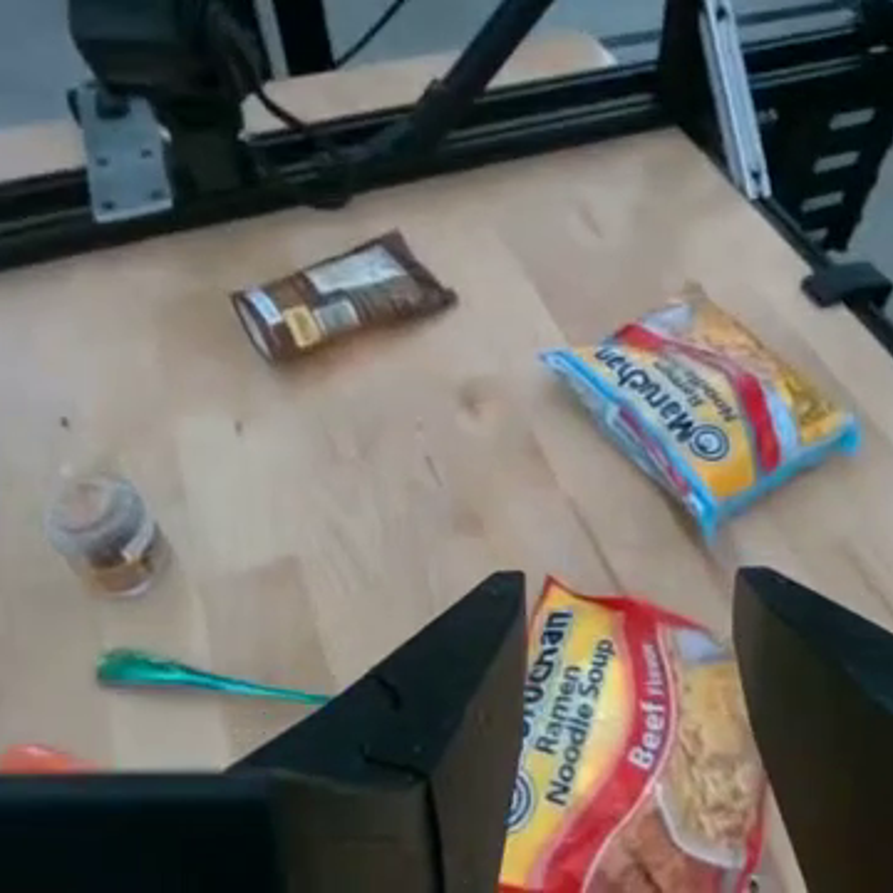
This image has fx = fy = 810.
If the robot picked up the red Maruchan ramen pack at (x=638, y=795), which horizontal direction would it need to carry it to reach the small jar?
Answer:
left
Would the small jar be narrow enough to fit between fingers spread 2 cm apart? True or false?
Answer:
false
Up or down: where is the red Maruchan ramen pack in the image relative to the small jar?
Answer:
down
